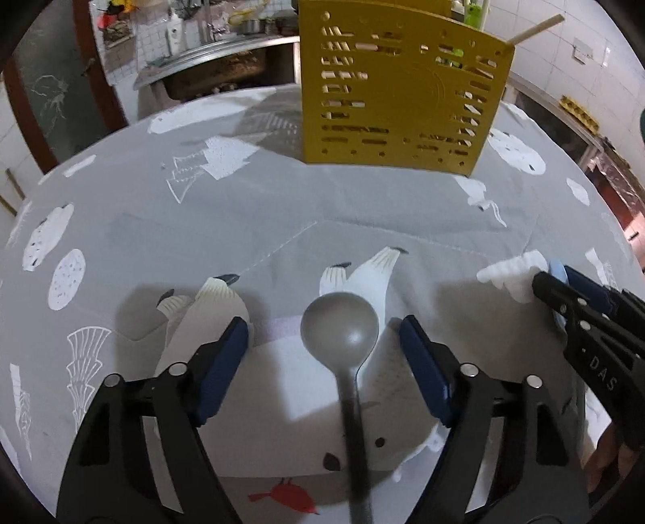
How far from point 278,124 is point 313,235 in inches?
5.74

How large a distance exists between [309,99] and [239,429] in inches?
7.69

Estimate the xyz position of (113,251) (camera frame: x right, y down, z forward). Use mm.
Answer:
(-159, -4, 140)

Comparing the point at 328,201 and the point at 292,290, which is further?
the point at 328,201

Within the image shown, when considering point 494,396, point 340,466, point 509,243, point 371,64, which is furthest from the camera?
point 509,243

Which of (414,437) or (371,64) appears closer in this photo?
(414,437)

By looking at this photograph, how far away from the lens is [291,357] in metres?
0.110

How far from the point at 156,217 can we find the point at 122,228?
36 millimetres

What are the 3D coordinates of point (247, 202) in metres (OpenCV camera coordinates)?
(-0.052, -0.037, 0.163)

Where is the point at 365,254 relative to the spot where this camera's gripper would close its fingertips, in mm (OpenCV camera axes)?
(25, -36, 11)

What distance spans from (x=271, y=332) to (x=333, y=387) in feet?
0.133

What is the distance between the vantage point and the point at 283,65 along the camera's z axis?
81.4 cm

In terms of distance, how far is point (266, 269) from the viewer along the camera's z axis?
13.7cm

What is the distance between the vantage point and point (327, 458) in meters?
0.084

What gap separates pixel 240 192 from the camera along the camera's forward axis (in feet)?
0.554

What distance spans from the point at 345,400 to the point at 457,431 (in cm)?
6.2

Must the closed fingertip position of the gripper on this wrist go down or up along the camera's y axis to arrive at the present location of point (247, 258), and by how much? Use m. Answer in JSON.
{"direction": "up", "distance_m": 0.033}

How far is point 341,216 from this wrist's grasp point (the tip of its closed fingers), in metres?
0.067

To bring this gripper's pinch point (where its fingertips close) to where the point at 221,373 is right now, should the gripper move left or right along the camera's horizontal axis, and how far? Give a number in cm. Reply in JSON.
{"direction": "left", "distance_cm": 3.8}

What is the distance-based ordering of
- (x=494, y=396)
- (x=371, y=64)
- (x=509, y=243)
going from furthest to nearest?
(x=509, y=243) > (x=371, y=64) > (x=494, y=396)

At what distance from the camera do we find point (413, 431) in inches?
3.51

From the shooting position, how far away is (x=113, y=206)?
16.5 centimetres

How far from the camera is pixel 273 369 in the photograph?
0.107 metres

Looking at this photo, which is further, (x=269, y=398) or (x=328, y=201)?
(x=328, y=201)

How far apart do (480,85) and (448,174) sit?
8.6cm

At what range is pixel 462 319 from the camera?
120 mm

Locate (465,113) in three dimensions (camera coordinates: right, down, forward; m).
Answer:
(0.107, -0.107, 0.141)
